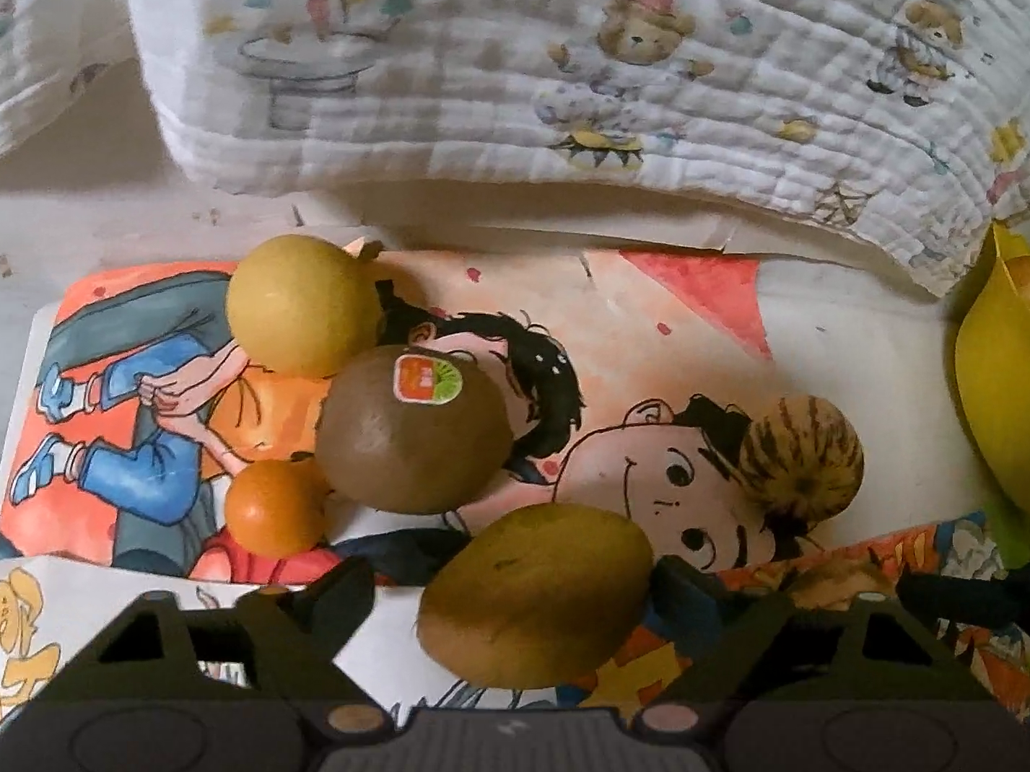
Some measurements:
After mirroring the image horizontally, which of the two has the smaller x coordinate, the yellow fruit at pixel [302, 306] or the green-brown kiwi at pixel [534, 592]?
The green-brown kiwi.

Would a block dropped immediately to the image-left of the small orange at pixel [275, 509] crowd the space between the small orange at pixel [275, 509] and the green-brown kiwi at pixel [534, 592]?
No.

Where would you grab the yellow fruit at pixel [302, 306], its right or left side, to pull it in toward the middle of the image?
Right.

